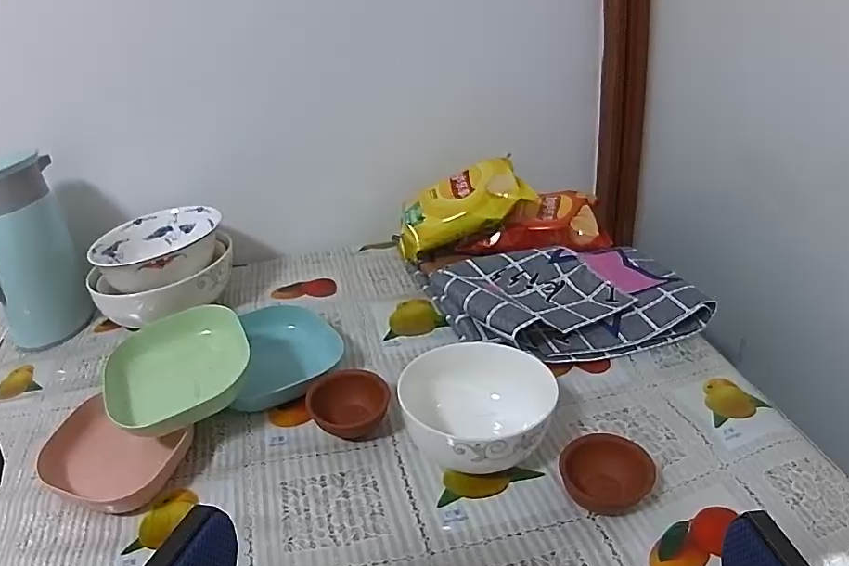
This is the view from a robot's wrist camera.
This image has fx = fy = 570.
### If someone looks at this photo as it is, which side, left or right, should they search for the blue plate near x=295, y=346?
left

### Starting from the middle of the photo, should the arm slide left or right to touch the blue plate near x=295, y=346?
left

